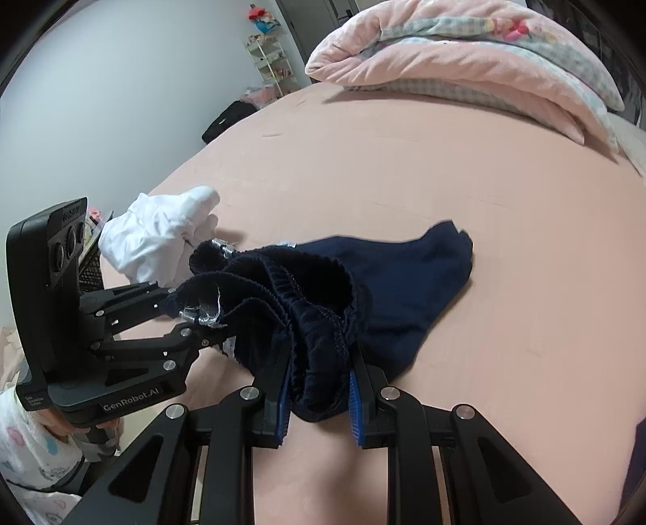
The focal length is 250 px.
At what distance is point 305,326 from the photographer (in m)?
0.105

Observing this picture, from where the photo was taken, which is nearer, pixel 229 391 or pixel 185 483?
pixel 185 483

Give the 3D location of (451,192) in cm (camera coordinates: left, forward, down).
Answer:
(-15.5, 27.3, -11.4)

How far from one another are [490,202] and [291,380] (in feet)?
0.951

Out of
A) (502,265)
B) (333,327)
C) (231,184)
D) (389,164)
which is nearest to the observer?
(333,327)

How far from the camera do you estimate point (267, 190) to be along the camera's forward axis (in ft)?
1.314

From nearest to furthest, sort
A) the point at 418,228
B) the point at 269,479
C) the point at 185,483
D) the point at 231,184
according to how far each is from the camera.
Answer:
the point at 185,483 → the point at 269,479 → the point at 418,228 → the point at 231,184

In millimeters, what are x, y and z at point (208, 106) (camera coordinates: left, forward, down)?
(1023, 1670, -1569)

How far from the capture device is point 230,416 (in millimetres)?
66

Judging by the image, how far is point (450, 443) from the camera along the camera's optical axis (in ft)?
0.205

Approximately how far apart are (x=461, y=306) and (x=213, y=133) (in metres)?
2.228

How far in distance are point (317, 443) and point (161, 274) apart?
0.769 ft

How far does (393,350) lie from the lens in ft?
0.583

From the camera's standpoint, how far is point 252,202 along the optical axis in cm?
39.2

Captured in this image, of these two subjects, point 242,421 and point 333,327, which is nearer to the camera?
point 242,421

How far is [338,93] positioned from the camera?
0.745m

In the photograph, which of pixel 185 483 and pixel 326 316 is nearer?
pixel 185 483

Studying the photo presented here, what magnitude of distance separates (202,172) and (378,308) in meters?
0.655

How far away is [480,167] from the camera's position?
0.286 metres

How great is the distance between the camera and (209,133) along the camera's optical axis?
171.3cm

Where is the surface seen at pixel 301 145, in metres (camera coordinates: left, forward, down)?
(0.049, 0.483, -0.293)

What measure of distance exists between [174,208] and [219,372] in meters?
0.192

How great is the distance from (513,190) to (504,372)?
235 mm
